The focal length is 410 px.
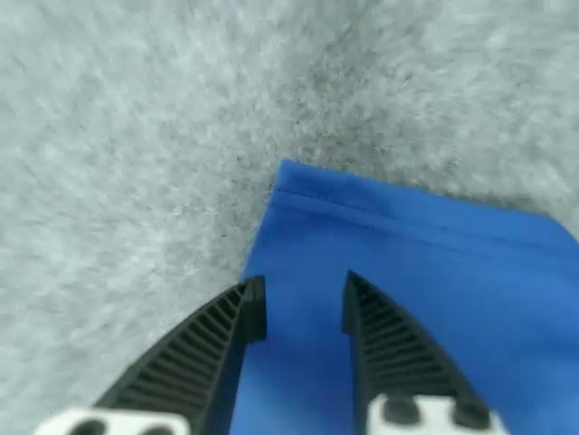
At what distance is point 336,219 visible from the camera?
142 millimetres

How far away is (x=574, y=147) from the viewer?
0.136 m

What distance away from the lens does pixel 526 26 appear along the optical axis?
5.64 inches

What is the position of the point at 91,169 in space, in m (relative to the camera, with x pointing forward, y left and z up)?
(0.168, 0.081, 0.020)

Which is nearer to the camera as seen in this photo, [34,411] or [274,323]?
[274,323]

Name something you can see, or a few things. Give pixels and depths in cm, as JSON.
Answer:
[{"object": "blue shirt", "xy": [407, 273], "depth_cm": 13.5}]

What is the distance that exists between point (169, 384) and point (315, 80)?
117 mm

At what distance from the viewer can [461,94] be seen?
145mm

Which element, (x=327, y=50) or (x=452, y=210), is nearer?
(x=452, y=210)

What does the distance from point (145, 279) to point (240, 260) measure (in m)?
0.039

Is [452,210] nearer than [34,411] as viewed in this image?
Yes

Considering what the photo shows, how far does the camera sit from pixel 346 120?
0.151 metres

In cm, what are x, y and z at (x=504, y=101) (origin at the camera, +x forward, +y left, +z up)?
(14.2, -7.5, 4.1)

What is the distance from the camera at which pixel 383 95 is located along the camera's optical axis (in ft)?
0.492

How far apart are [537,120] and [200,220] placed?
125mm

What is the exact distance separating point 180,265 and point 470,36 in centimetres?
13.5

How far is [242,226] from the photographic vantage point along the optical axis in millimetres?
154

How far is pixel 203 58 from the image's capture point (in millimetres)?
165
